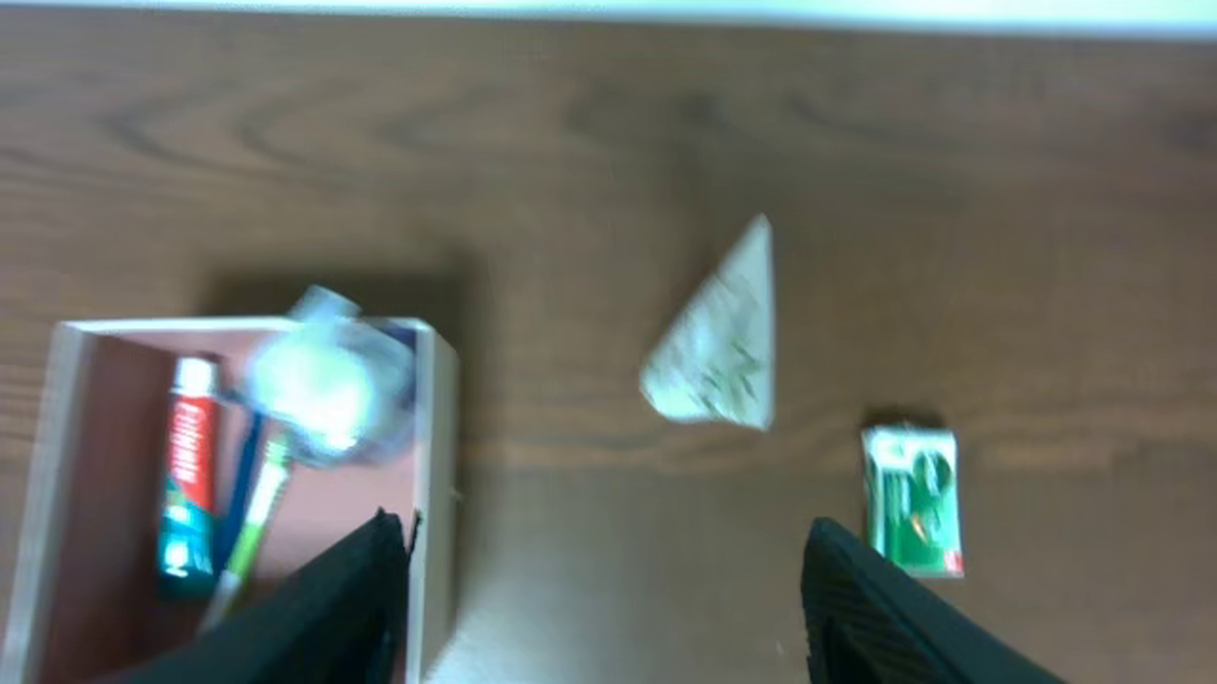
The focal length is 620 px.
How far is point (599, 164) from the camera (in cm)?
45.6
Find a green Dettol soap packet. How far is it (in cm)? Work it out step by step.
Position in the image: (909, 453)
Opposite edges: (868, 502), (957, 498)
Size in the image = √((957 - 868)² + (502 - 498)²) = 89 px
Real size ≈ 5.6 cm
Distance from the camera = focal length × real size / size in the image = 620 × 5.6 / 89 = 39.0 cm
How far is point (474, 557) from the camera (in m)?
0.398
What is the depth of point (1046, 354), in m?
0.444
